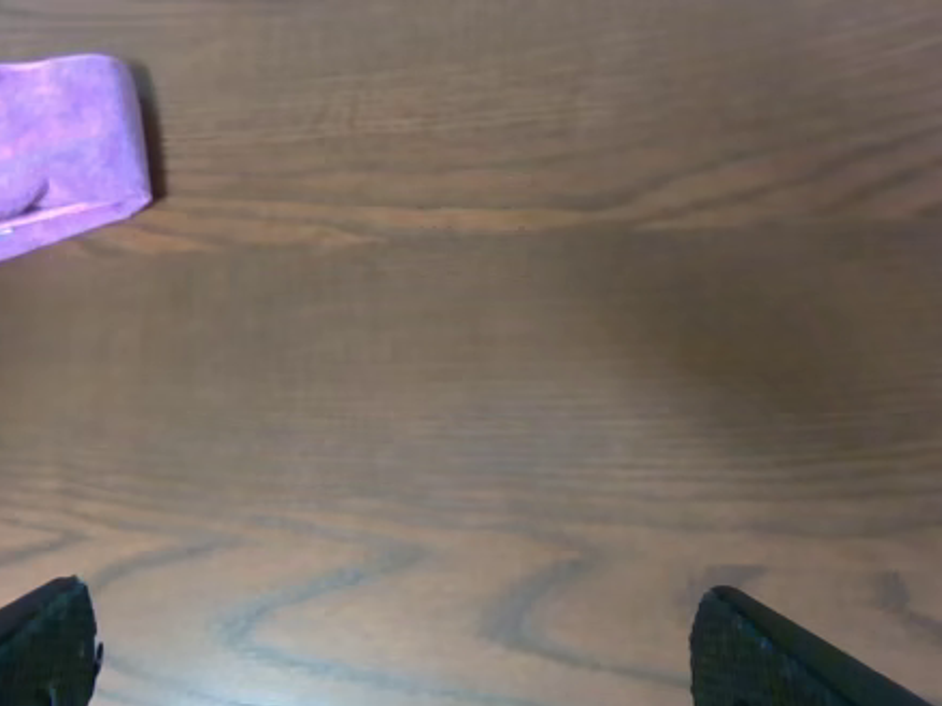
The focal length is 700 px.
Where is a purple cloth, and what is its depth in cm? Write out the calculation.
Location: (33, 173)
Opposite edges: (12, 64), (47, 244)
Span in the image = √((47 − 12)² + (244 − 64)²) = 183 px
Actual span ≈ 12.2 cm
Distance from the camera = focal length × actual span / span in the image = 700 × 12.2 / 183 = 46.7 cm
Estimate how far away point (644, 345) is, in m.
0.365
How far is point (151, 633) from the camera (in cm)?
37.0
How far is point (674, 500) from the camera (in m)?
0.339
